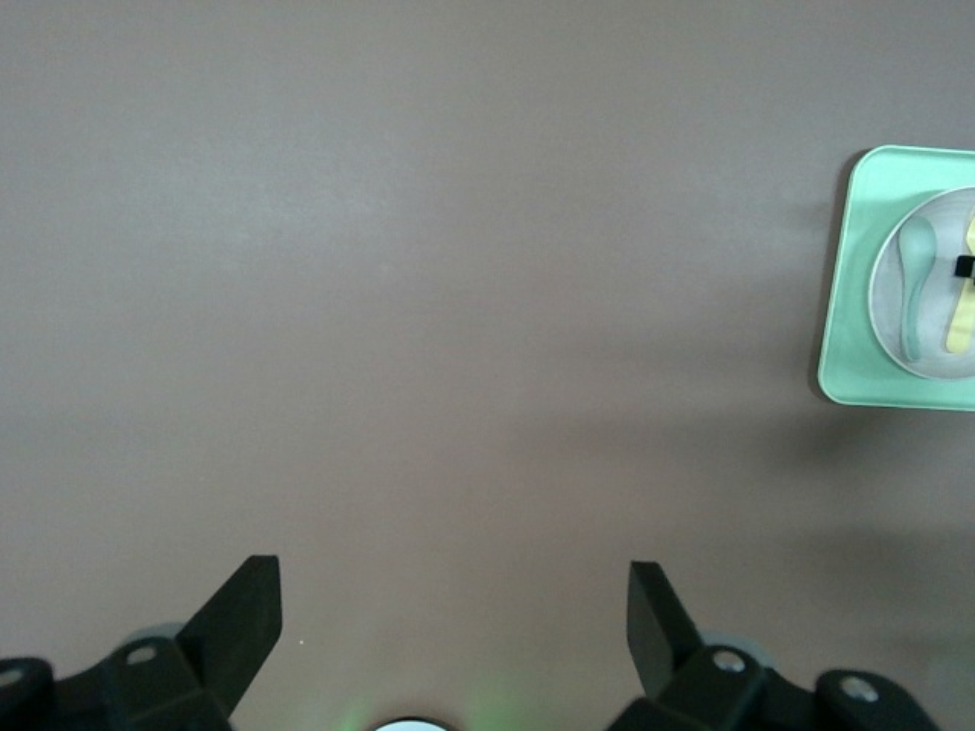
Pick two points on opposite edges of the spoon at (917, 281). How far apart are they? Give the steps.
Physical span ≈ 14.7 cm
Opposite edges: (917, 217), (917, 358)
Span in pixels = 358 − 217 = 141 px
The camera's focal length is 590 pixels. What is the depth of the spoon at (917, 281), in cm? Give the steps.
Depth = focal length × physical span / span in pixels = 590 × 14.7 / 141 = 61.5 cm
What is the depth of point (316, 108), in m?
0.567
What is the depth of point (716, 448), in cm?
64.2
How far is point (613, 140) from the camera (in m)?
0.582
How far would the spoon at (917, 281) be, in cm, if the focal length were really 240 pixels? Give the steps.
Depth = focal length × physical span / span in pixels = 240 × 14.7 / 141 = 25.0 cm
